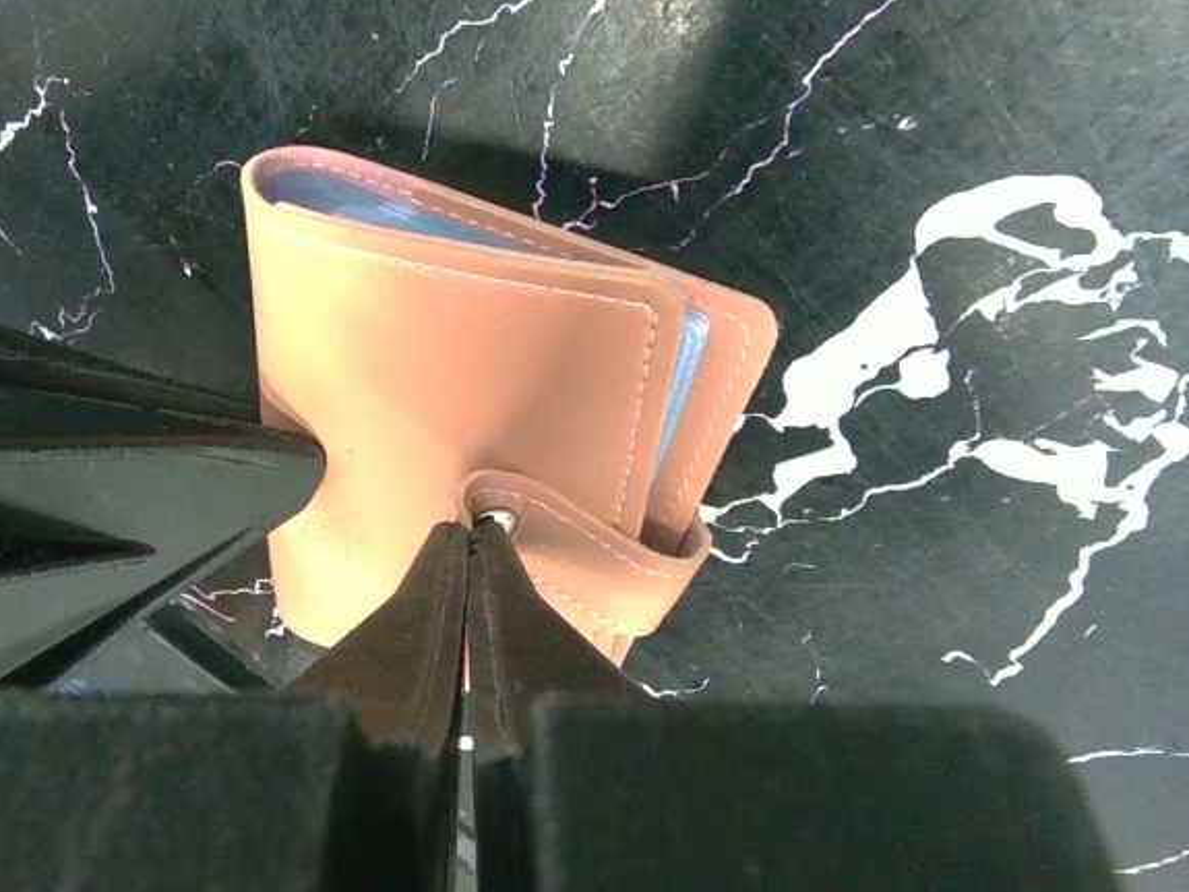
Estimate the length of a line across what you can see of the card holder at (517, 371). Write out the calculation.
Actual span ≈ 8.0 cm
Edges: (261, 376), (695, 513)
Apparent span = √((695 − 261)² + (513 − 376)²) = 455 px
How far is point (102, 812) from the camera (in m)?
0.031
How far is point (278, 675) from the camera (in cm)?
24.9
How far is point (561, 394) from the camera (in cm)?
13.6
